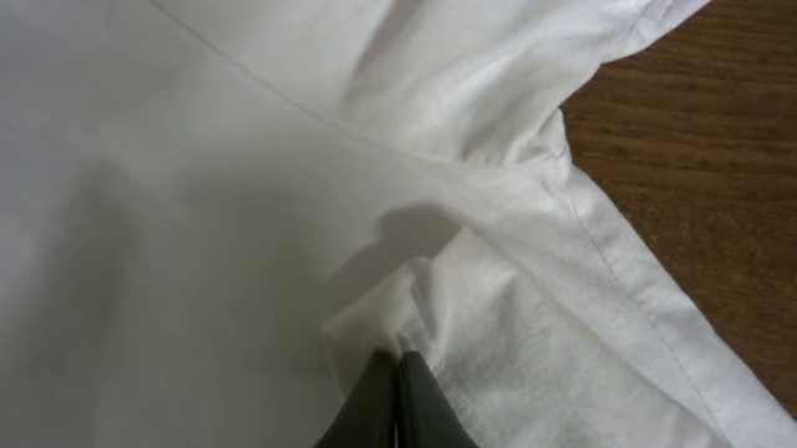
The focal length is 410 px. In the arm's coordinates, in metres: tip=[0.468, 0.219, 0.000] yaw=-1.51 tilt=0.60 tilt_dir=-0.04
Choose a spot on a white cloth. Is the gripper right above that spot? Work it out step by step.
White cloth: at (262, 144)
Where the gripper would land: (392, 367)
Offset right in the picture ≈ -0.036 m
Offset up in the picture ≈ 0.057 m
Picture right, in the arm's axes = (cos(yaw), sin(yaw)) = (cos(-1.51), sin(-1.51)) = (0.061, -0.998)
Picture up, in the arm's axes = (-sin(yaw), cos(yaw)) = (0.998, 0.061)
Move = offset right * picture right + offset up * picture up = -0.036 * (0.061, -0.998) + 0.057 * (0.998, 0.061) = (0.055, 0.039) m
Goal = tip + move = (0.468, 0.219) + (0.055, 0.039) = (0.523, 0.258) m
Distance to move = sqrt(0.055^2 + 0.039^2) = 0.067 m
Lined up (within 0.02 m)? 0.067 >= 0.02, so no
